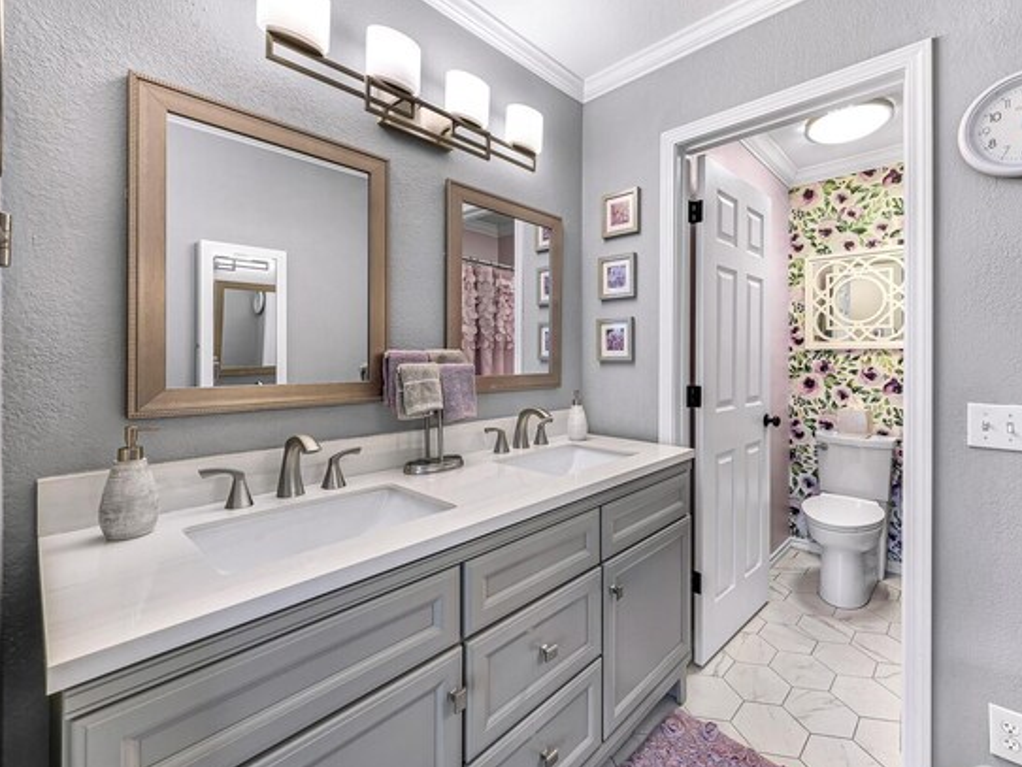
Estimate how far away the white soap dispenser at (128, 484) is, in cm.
94.4
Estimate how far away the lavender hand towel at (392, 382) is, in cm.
145.7
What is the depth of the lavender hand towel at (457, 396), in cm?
158.1
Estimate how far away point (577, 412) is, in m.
2.025
